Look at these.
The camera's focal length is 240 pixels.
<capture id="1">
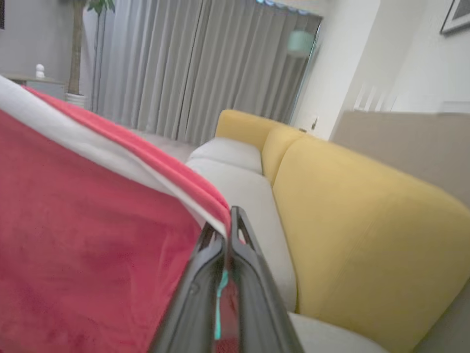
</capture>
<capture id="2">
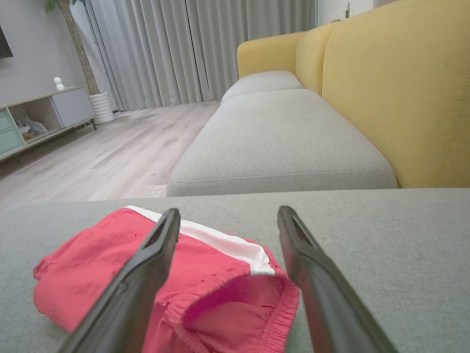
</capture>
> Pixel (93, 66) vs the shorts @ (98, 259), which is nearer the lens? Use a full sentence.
Of pixel (93, 66) and the shorts @ (98, 259), the camera is closer to the shorts @ (98, 259).
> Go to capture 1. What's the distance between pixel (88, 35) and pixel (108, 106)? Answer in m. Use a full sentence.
The real-world distance between pixel (88, 35) and pixel (108, 106) is approximately 0.92 m.
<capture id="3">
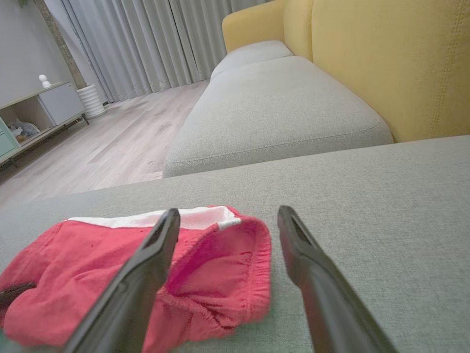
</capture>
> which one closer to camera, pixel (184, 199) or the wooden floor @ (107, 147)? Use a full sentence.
Depth-wise, of pixel (184, 199) and the wooden floor @ (107, 147), the nearer is pixel (184, 199).
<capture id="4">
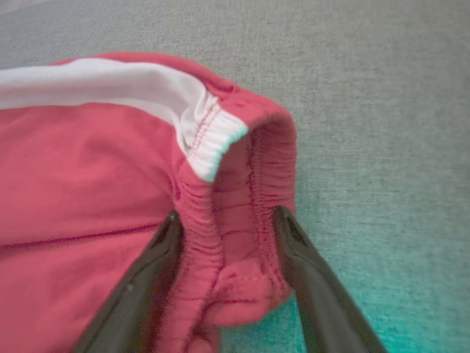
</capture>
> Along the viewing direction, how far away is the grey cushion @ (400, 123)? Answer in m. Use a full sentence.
The distance between the lens and the grey cushion @ (400, 123) is 0.11 m.
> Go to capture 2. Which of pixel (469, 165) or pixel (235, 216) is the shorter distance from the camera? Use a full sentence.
Of the two, pixel (469, 165) and pixel (235, 216), the one nearest the camera is pixel (235, 216).
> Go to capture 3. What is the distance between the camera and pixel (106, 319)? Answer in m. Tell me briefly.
The camera sees pixel (106, 319) at a depth of 0.06 m.
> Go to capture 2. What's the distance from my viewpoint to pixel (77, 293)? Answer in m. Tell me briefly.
The image puts pixel (77, 293) at a depth of 0.21 m.
